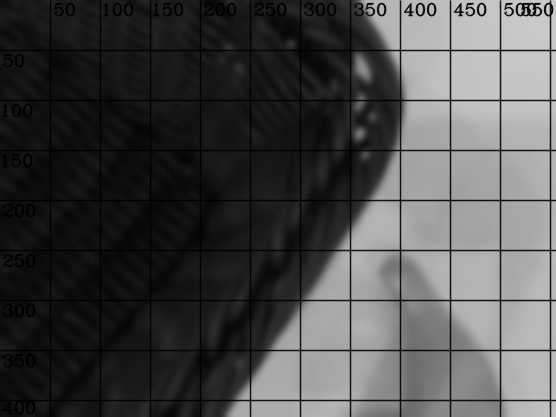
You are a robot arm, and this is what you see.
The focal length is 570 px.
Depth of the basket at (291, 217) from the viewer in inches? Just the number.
5.0

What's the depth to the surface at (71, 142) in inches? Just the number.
8.6

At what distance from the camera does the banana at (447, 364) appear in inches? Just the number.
7.8

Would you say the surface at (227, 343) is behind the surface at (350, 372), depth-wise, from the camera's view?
No

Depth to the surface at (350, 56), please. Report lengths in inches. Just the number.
5.4

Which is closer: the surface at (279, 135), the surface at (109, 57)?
surface at (279, 135)

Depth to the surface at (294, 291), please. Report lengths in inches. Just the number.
4.8

